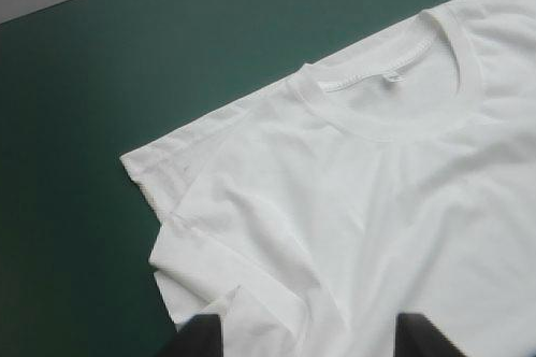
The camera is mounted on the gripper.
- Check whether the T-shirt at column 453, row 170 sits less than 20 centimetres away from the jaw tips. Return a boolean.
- False
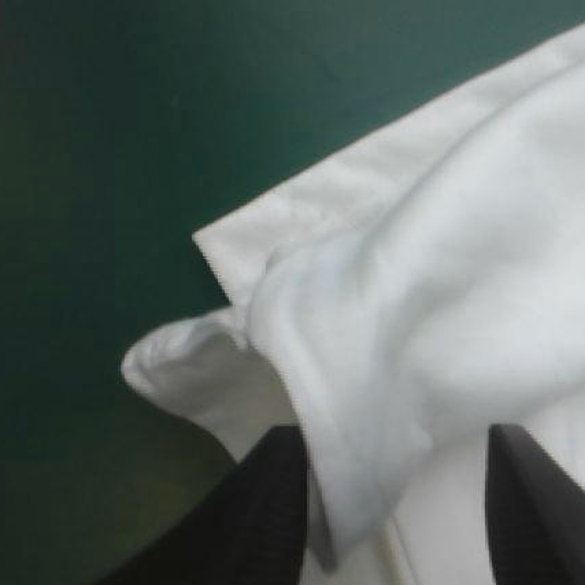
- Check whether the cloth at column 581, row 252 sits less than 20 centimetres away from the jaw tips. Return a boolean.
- True
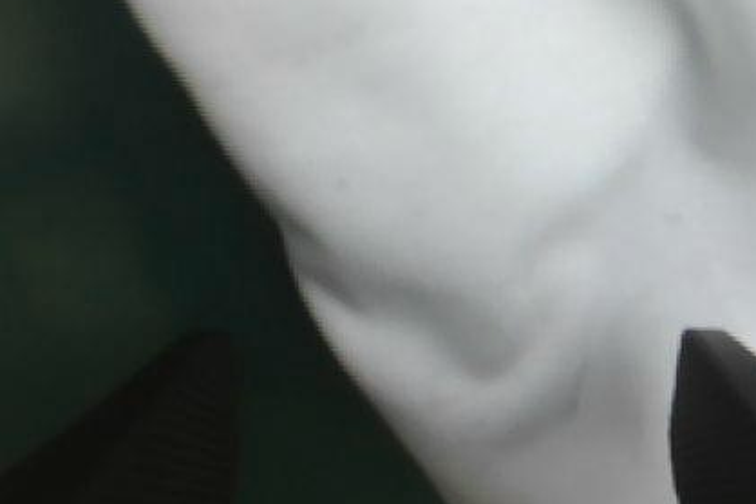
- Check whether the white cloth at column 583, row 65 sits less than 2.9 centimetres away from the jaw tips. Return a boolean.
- False
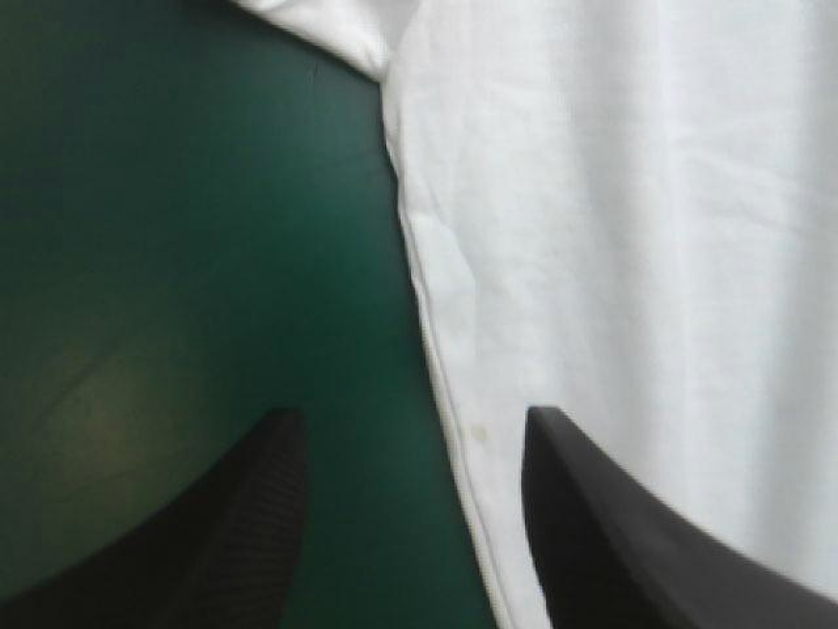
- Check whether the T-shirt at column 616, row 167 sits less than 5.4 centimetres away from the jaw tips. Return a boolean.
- False
